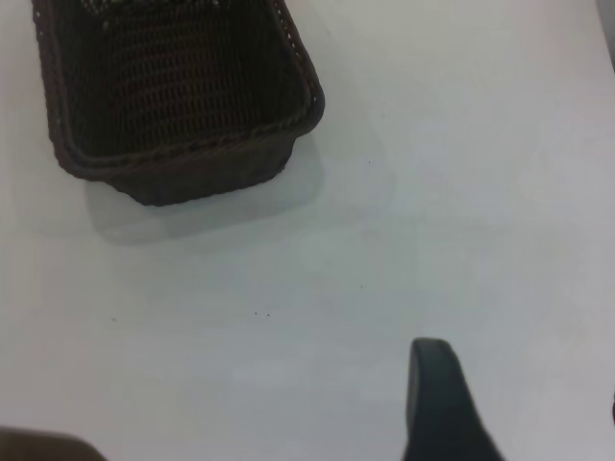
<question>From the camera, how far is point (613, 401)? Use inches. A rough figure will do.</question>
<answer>17in.</answer>
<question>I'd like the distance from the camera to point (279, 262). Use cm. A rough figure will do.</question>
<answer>48cm.</answer>
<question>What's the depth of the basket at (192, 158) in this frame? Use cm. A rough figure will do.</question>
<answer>40cm.</answer>
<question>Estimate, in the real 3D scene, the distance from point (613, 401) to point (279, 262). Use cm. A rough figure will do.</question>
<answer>27cm.</answer>
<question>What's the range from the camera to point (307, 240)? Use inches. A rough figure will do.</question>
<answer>19in.</answer>
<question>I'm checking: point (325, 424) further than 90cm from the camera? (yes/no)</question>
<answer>No.</answer>
